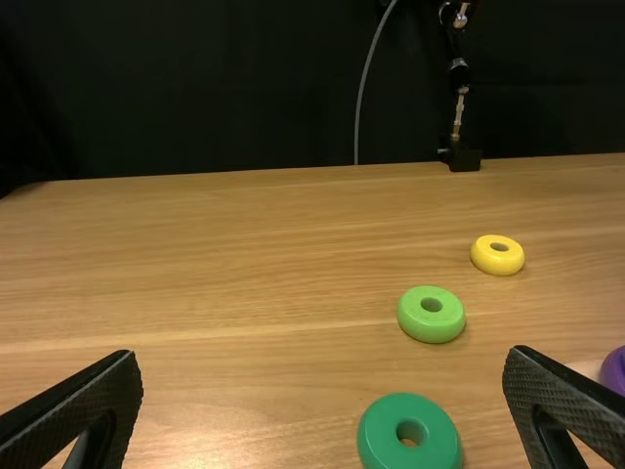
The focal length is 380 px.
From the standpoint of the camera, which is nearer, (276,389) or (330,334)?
(276,389)

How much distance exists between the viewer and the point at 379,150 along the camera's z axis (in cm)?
69.5

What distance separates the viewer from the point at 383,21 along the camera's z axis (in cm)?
57.5

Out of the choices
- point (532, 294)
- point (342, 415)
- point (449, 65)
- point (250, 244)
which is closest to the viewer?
point (342, 415)

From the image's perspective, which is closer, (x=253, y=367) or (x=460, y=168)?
(x=253, y=367)

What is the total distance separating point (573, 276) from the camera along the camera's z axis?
0.36 m

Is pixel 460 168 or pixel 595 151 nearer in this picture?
pixel 460 168

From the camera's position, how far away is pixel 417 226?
445mm

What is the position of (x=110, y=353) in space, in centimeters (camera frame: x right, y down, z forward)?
(-15.7, 9.2, 29.0)

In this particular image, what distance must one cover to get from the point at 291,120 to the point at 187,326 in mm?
443

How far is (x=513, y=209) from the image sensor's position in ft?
1.56

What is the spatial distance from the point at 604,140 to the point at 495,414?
702 mm

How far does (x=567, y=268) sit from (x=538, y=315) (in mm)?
89

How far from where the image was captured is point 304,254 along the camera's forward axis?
1.311 feet

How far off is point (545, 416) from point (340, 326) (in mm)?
246

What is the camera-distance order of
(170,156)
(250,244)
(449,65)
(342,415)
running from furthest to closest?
1. (170,156)
2. (449,65)
3. (250,244)
4. (342,415)

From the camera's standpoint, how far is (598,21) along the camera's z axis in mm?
616

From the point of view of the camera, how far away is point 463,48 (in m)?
0.62

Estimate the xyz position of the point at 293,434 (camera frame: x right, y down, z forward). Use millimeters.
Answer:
(-14, 123, 231)

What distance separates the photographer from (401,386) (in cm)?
25.9

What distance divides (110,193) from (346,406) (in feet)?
1.53

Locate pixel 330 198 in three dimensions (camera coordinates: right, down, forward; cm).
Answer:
(2.0, -4.5, 51.3)

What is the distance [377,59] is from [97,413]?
653 mm
